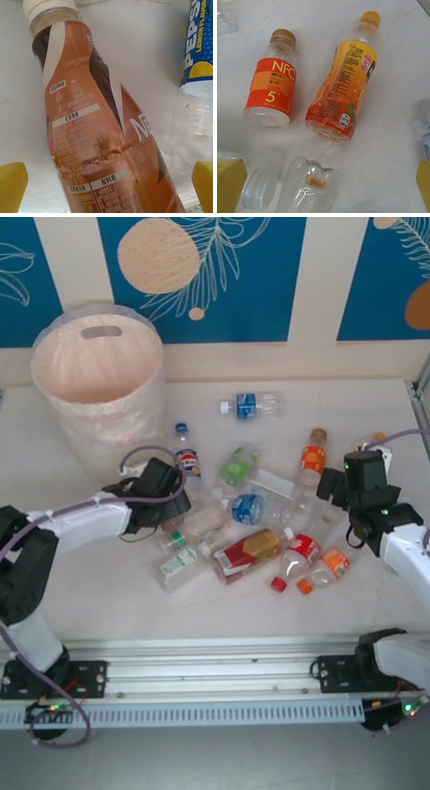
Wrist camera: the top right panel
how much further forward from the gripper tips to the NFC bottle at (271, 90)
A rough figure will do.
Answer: Approximately 13 cm
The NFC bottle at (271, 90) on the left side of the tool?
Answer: Yes
